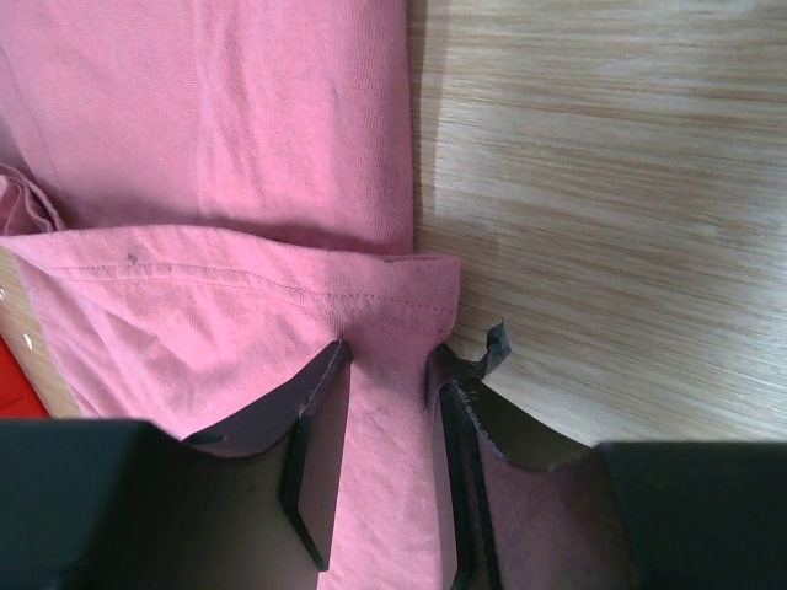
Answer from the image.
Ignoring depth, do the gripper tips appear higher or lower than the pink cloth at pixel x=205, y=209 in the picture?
lower
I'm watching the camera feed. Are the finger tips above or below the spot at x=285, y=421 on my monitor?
above
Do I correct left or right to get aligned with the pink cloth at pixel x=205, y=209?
left
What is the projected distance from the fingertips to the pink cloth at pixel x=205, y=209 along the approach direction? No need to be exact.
~5 centimetres
